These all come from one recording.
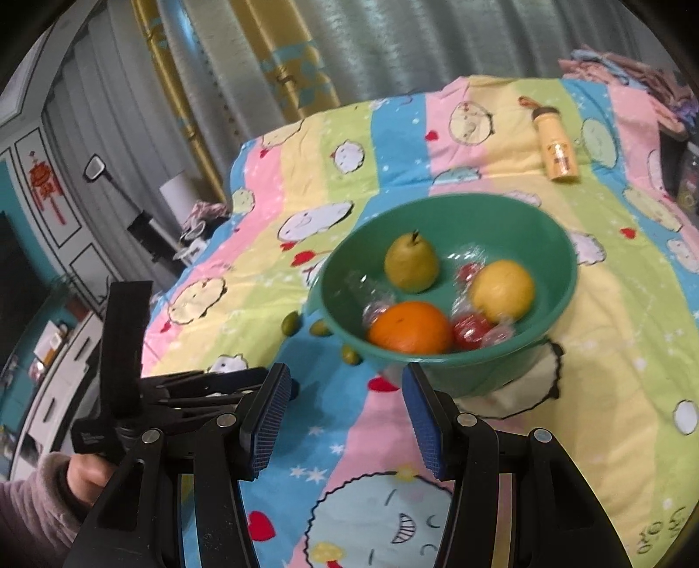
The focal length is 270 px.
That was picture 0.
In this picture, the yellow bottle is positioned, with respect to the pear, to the right.
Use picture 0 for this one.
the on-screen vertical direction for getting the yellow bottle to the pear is down
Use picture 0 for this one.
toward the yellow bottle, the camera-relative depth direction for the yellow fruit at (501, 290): farther
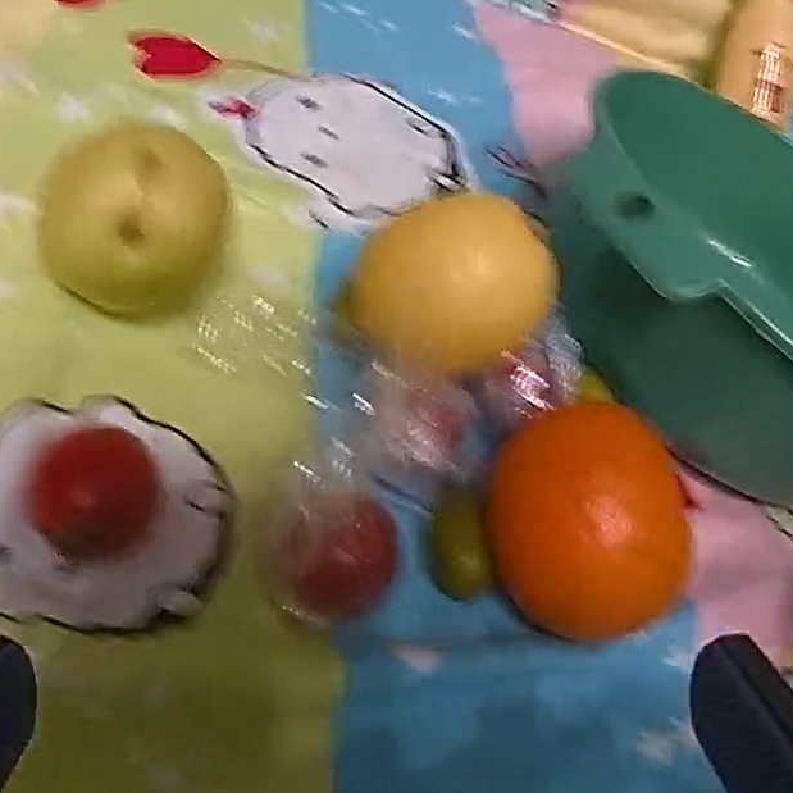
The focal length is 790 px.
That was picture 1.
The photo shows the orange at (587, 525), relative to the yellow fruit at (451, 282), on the right.
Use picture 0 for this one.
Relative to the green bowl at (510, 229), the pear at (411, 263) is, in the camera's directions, 10 centimeters to the left, 3 centimeters down and 2 centimeters forward.
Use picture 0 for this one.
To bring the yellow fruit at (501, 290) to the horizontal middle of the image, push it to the left.
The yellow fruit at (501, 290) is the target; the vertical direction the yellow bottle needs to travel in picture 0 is down.
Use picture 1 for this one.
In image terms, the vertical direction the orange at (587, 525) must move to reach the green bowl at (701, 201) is up.
